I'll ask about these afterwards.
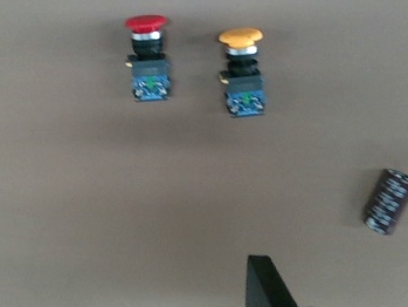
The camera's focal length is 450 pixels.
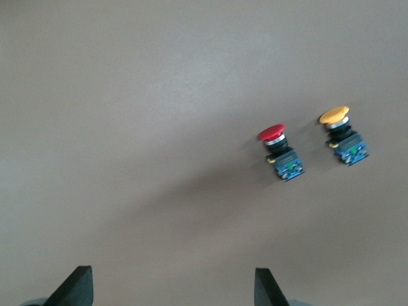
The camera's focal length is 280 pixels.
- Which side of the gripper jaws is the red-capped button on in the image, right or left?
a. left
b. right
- b
